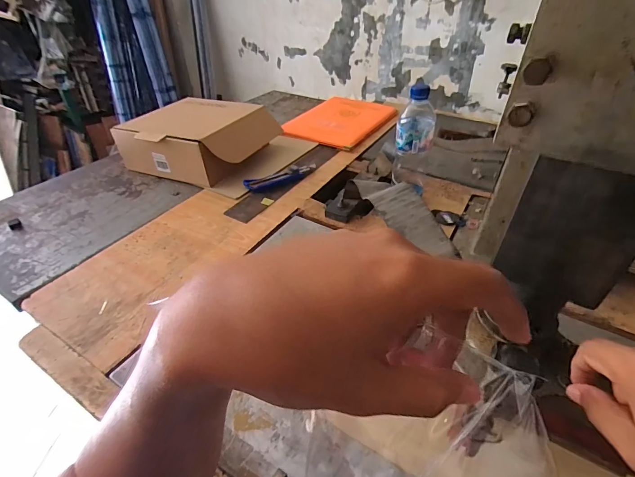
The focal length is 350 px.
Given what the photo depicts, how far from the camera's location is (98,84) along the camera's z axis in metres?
2.154

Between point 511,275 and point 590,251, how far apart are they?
0.049 meters

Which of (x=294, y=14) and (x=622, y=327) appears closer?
(x=622, y=327)

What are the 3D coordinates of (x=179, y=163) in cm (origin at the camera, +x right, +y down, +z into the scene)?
(-31.1, -16.8, 77.7)

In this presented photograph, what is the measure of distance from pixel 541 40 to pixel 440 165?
2.369ft

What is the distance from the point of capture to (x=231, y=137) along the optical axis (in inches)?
30.28

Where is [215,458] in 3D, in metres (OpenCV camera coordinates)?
(-0.081, 0.174, 0.273)

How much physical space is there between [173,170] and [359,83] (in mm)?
1274

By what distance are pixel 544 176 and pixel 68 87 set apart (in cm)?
258.4

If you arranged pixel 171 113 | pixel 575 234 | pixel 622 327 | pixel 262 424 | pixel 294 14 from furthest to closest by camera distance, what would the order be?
pixel 294 14 > pixel 171 113 > pixel 622 327 > pixel 262 424 > pixel 575 234

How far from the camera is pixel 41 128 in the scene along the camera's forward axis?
2272 mm

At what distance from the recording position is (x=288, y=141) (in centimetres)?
91.2

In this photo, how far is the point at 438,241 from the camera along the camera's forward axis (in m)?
0.414

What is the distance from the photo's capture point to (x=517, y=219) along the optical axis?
227mm

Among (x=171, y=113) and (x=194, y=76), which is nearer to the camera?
(x=171, y=113)

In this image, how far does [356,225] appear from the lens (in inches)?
26.55

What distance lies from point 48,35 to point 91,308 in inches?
83.99

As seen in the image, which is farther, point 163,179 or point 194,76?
point 194,76

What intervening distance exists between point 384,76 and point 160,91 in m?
1.285

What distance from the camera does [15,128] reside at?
2.193 metres

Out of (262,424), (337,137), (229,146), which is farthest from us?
(337,137)

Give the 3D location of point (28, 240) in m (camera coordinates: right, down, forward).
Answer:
(-0.537, 0.003, 0.642)

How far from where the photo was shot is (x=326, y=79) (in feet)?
6.095
